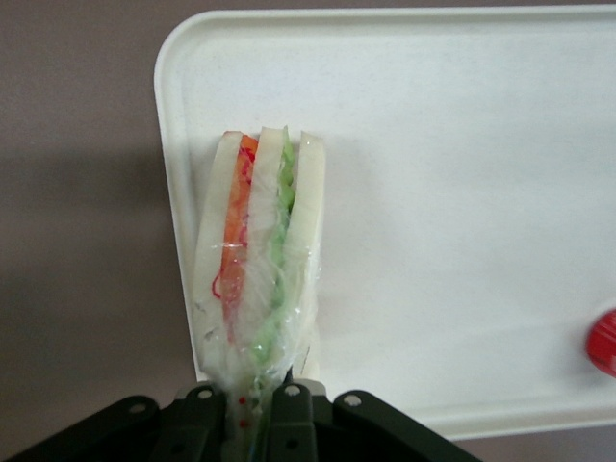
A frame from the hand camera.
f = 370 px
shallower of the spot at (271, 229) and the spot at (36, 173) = spot at (271, 229)
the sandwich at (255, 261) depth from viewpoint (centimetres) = 13.9
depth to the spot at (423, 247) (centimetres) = 23.3
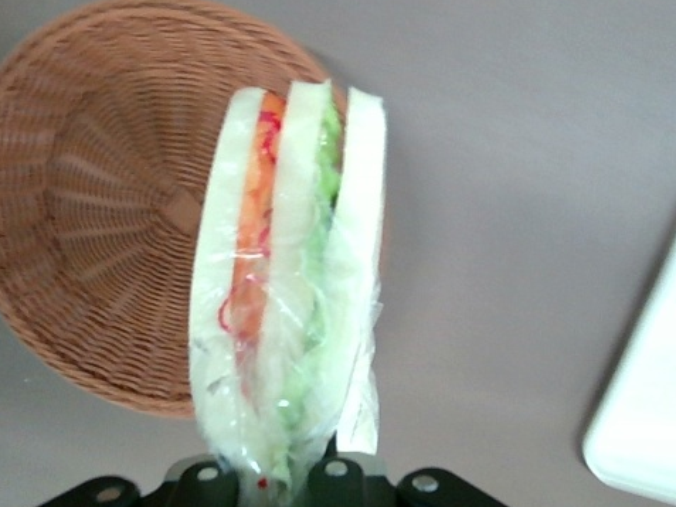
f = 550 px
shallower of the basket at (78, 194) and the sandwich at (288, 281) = sandwich
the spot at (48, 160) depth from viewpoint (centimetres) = 41.8
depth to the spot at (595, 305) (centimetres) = 43.0
